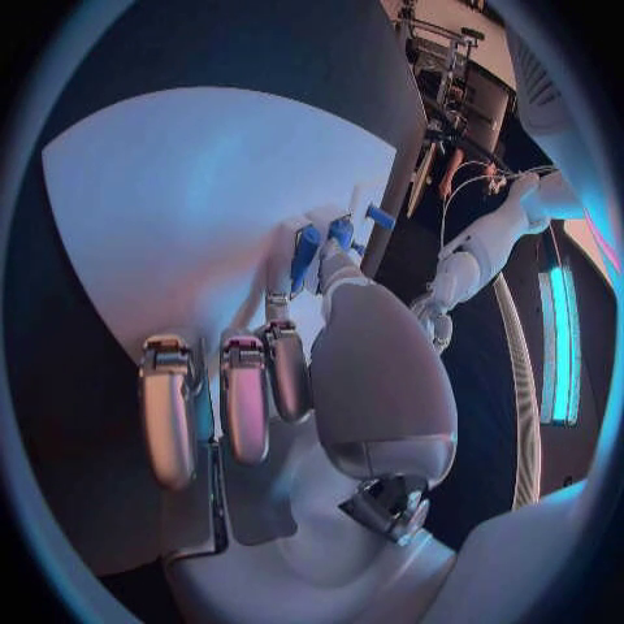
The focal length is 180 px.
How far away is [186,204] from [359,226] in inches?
9.08

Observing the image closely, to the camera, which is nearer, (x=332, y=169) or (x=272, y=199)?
(x=272, y=199)

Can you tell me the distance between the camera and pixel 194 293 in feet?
0.280

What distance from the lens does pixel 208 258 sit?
0.277ft

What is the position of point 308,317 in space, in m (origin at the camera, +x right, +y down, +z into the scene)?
(0.001, 0.008, 0.246)

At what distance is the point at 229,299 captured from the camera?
0.110 metres

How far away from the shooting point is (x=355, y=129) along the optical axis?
0.426ft

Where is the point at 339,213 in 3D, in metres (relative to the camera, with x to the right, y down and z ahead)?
(0.029, -0.070, 0.148)

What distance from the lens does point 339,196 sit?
16.4cm

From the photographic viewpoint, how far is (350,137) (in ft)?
0.428

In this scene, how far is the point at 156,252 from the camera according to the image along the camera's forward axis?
6.0 centimetres

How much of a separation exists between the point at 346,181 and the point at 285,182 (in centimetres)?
8.8

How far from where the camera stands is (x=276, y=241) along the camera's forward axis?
12.3cm

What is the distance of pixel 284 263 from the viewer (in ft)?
0.448

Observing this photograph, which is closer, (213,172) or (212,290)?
(213,172)

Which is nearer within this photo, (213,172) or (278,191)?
(213,172)

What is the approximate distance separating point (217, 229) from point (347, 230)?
0.343 ft

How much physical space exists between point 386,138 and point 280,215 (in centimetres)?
21.5

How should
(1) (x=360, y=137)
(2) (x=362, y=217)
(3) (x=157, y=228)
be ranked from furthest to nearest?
(2) (x=362, y=217) > (1) (x=360, y=137) > (3) (x=157, y=228)

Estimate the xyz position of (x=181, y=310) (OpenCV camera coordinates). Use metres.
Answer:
(-0.071, 0.000, 0.082)

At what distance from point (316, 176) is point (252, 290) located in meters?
0.087

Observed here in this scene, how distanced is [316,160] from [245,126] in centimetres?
6.4

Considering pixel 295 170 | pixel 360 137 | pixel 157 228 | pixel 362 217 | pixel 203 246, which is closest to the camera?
pixel 157 228
